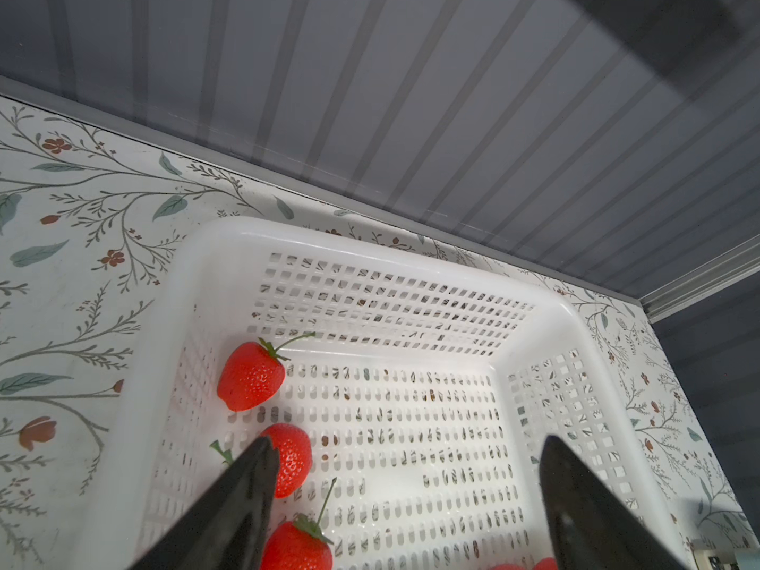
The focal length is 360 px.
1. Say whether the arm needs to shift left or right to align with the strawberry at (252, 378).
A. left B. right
A
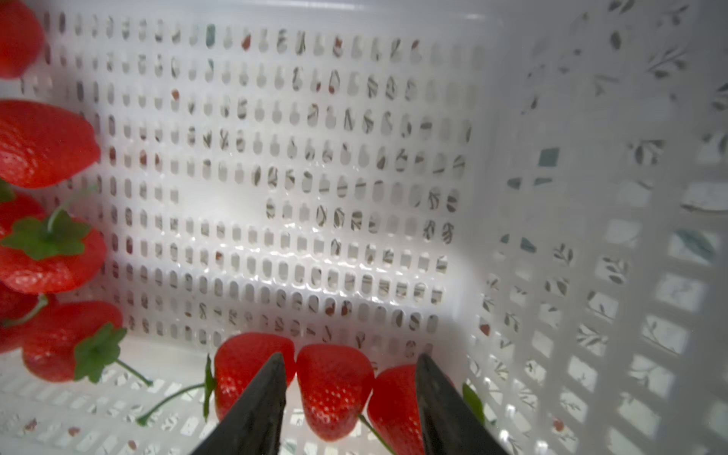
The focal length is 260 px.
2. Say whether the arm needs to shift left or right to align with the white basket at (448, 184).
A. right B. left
A
